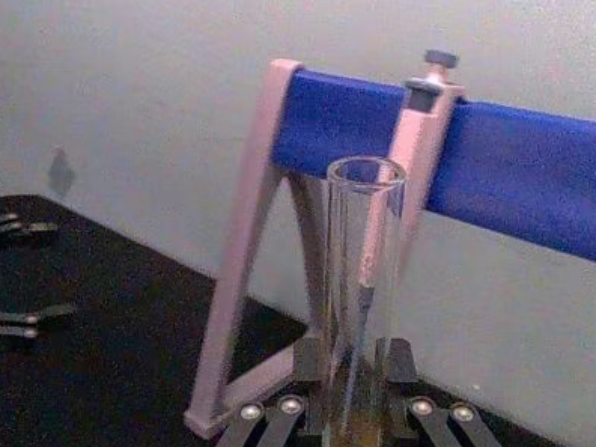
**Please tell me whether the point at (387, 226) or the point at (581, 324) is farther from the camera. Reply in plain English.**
Looks like the point at (581, 324).

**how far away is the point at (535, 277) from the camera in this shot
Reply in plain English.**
Depth: 17.5 inches.

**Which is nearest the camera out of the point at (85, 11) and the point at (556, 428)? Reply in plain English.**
I'd say the point at (556, 428).

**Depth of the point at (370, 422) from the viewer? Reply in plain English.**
The point at (370, 422) sits about 5.7 inches away.

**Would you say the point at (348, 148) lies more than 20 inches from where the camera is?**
Nope.

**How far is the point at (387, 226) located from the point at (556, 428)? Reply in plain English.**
~16.6 inches

